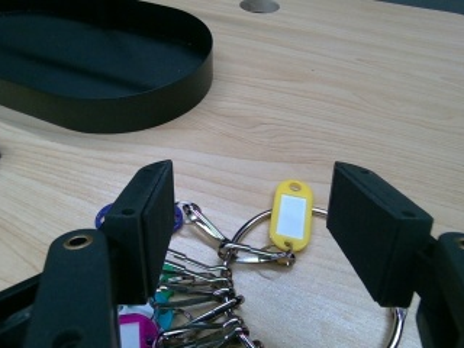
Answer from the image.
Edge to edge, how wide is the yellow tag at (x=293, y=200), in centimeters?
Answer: 2.1 cm
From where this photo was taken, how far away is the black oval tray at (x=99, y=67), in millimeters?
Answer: 279 mm
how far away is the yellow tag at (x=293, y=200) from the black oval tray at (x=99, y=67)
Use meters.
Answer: 0.212 m
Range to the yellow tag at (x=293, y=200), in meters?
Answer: 0.178 m
